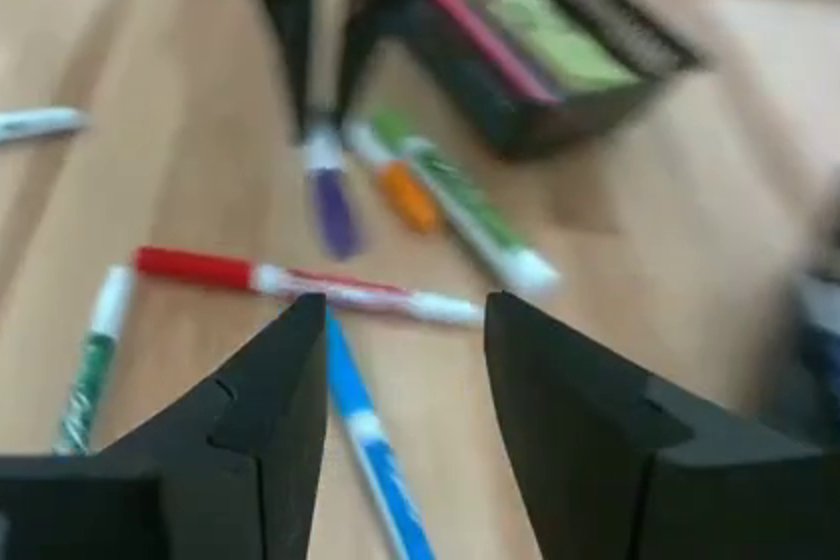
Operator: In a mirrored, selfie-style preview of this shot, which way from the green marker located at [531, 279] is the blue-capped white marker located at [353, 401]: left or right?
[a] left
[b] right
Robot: b
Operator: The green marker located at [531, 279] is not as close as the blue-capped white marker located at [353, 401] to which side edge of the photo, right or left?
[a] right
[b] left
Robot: b
